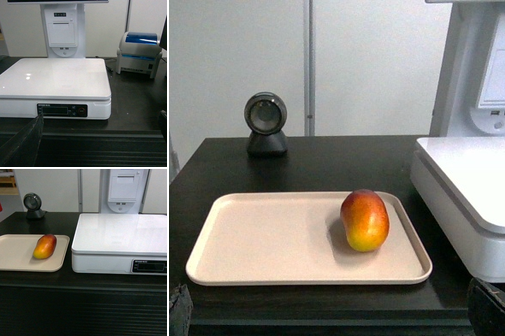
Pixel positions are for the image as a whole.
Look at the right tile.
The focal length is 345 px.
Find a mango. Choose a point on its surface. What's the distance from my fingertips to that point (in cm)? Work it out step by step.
Where the fingertips would meet: at (326, 290), depth ≈ 10.0 cm
Mango: at (364, 220), depth ≈ 43.6 cm
Forward = object depth - fingertip depth = 43.6 - 10.0 = 33.6 cm
Right of the fingertips ≈ 7.7 cm
Down from the fingertips ≈ -1.3 cm
Distance = sqrt(forward^2 + right^2 + down^2) = sqrt(33.6^2 + 7.7^2 + (-1.3)^2) = 34.5 cm
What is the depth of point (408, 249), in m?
0.456
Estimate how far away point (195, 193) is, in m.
0.628
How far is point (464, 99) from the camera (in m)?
0.627
